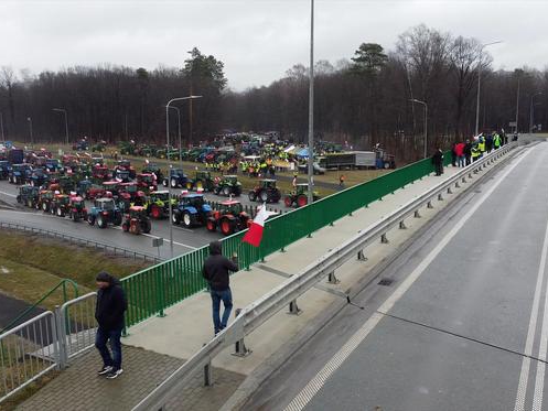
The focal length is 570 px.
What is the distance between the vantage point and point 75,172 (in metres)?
57.9

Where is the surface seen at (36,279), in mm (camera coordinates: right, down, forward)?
(-11966, 3732, 28791)

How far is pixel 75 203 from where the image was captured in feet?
130

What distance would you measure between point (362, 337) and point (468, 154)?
2324cm

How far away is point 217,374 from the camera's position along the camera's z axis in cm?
743

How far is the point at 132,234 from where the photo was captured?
3426 cm

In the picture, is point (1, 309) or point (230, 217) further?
point (230, 217)

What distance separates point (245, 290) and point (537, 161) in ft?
103

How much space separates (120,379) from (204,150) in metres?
71.0

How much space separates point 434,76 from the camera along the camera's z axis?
78781 millimetres

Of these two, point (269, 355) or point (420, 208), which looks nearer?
point (269, 355)

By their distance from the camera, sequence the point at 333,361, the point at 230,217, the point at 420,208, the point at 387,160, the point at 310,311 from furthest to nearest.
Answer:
the point at 387,160
the point at 230,217
the point at 420,208
the point at 310,311
the point at 333,361

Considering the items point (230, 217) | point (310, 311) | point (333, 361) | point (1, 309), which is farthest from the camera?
point (230, 217)

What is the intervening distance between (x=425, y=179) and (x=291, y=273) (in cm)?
1584

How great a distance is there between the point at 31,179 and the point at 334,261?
51635mm

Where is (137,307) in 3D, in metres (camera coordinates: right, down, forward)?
(-2.20, 1.65, 9.15)

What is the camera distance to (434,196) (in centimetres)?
1948

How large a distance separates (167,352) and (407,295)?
476 centimetres

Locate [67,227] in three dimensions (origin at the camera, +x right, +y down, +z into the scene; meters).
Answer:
(-13.60, 1.46, 37.57)

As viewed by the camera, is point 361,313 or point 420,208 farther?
point 420,208

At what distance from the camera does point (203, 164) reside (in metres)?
71.2

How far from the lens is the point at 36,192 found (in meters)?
47.5

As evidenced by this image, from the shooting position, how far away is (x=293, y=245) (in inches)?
554
